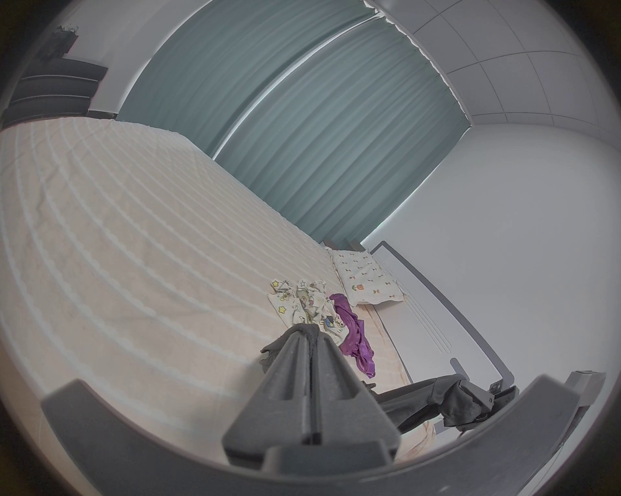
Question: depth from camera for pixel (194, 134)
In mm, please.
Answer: 1232

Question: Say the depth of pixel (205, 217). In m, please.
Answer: 0.551

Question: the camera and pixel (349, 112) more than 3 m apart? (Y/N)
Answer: N

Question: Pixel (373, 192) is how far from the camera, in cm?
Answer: 167.9

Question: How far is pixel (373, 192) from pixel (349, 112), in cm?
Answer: 84.9

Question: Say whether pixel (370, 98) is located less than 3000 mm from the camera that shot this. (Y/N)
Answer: Y

